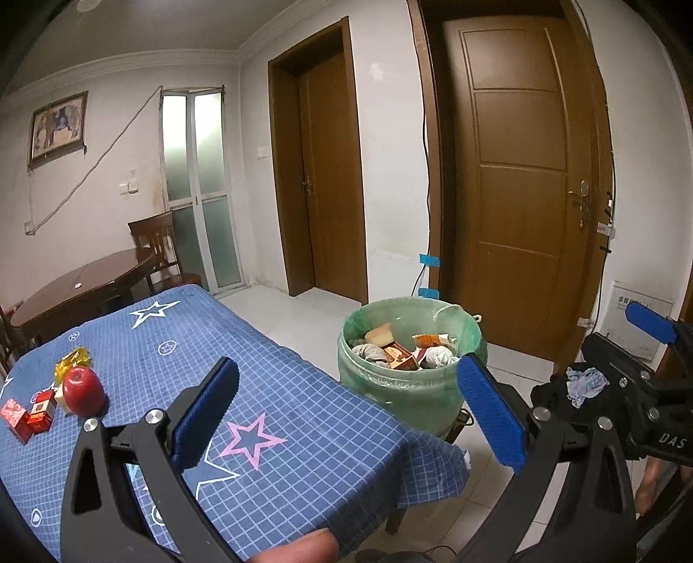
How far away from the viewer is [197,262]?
7.182ft

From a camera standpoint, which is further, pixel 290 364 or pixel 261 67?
pixel 261 67

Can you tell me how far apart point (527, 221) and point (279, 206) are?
1.76 metres

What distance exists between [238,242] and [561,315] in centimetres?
264.4

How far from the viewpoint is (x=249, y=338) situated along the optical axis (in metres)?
0.39

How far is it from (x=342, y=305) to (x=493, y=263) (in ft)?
3.90

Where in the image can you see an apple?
[85,390]

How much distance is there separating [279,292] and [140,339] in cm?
206.3

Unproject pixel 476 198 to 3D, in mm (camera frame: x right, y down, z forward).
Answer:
(662, -456, 1230)

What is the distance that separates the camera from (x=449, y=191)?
4.021 ft

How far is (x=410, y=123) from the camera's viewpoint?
1135 millimetres

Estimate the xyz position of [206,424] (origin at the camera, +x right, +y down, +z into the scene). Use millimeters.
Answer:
(-48, 47, 72)

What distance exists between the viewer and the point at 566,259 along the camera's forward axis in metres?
0.97

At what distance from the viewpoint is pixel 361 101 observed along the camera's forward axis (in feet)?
4.13

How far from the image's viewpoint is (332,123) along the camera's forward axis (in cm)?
170.5

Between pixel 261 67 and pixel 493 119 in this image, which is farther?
pixel 261 67

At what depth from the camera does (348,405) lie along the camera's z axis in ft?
0.84

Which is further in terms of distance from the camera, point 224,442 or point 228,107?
point 228,107
